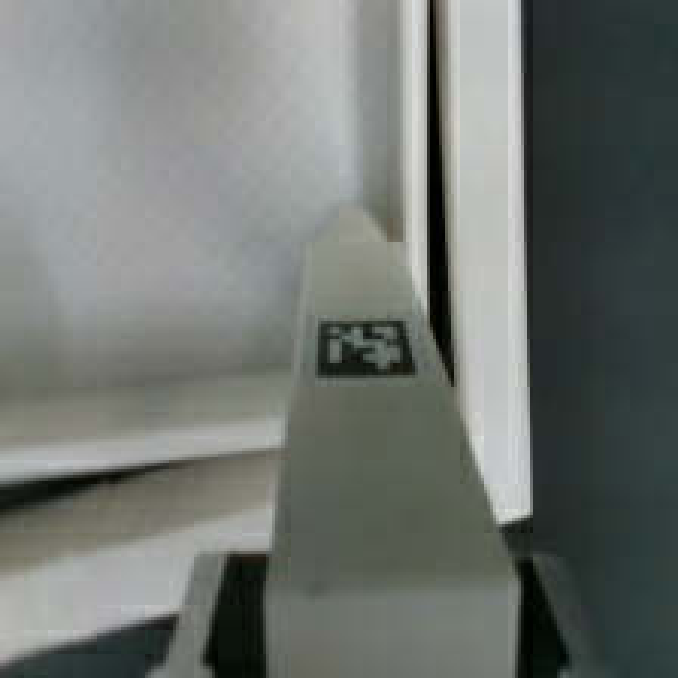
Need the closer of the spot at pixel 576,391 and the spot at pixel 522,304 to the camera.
The spot at pixel 522,304
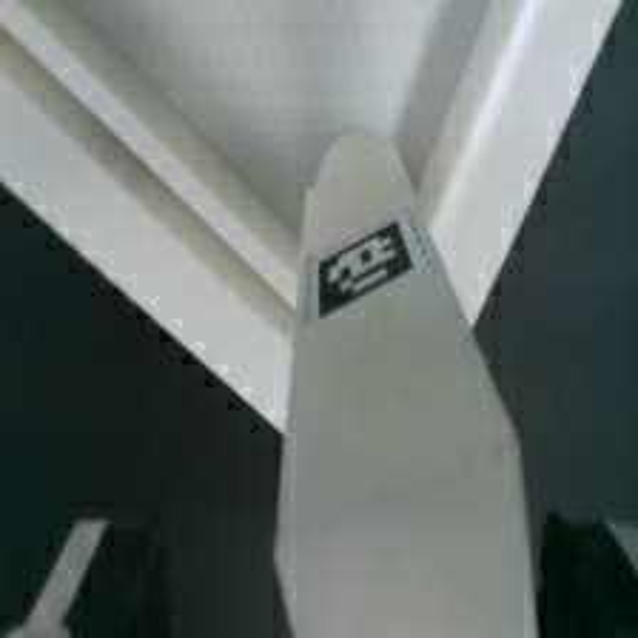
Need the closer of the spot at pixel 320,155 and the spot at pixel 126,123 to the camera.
The spot at pixel 126,123
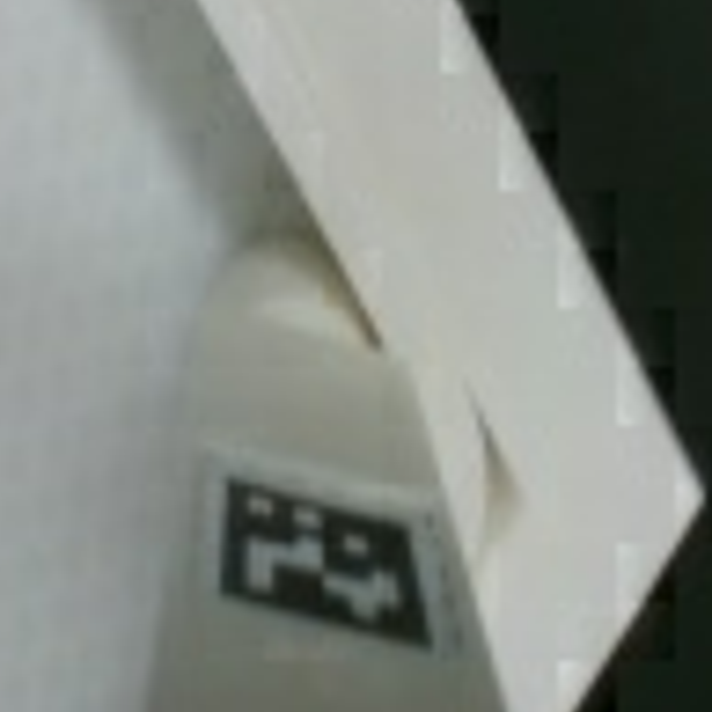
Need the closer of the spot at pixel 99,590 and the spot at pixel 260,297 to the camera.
The spot at pixel 260,297
